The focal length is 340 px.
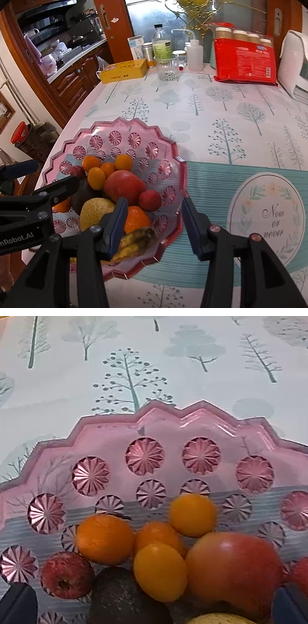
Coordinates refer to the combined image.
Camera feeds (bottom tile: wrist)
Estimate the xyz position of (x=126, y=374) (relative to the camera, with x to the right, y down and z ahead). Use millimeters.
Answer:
(-30, -106, 365)

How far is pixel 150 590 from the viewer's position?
19.0 centimetres

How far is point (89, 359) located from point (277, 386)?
0.724 ft

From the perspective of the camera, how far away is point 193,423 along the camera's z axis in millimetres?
248

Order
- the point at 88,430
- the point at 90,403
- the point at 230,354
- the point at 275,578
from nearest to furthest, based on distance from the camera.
the point at 275,578 → the point at 88,430 → the point at 90,403 → the point at 230,354

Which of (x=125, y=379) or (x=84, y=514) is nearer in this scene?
(x=84, y=514)

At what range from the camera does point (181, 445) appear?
0.254 m

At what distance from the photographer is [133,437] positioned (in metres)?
0.250

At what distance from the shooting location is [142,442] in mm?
252

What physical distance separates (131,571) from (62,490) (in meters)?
0.076

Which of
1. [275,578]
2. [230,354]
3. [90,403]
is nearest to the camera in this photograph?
[275,578]

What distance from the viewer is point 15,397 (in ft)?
1.159

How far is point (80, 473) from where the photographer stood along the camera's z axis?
0.243 meters

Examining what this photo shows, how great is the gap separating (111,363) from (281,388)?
0.197 meters

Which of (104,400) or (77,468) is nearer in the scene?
(77,468)

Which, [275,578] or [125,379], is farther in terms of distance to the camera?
[125,379]

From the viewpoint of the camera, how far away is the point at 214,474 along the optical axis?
256 millimetres

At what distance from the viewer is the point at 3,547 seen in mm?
206

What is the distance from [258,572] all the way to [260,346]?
314mm

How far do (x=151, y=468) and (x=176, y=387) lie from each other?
134 millimetres

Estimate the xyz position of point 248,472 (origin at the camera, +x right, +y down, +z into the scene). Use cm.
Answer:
(7.1, 0.2, 24.7)

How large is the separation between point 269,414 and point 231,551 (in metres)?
0.192

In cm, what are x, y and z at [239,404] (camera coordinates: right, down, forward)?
(9.0, -6.9, 34.2)
